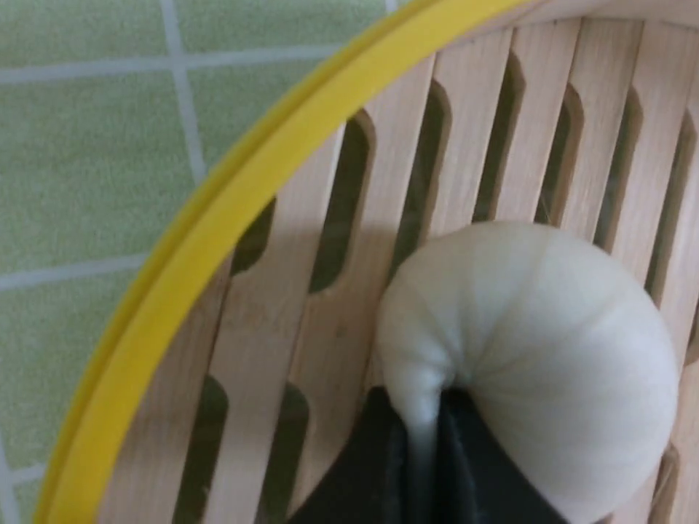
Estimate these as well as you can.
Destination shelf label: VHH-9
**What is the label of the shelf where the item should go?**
VHH-9

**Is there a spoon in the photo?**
No

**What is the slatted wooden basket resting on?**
A green surface with pale grid lines

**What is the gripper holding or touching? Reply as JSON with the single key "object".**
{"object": "white bun-like object"}

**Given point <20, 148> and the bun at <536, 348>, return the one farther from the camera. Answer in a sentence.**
Between the bun at <536, 348> and point <20, 148>, the one that lies farther from the camera is point <20, 148>.

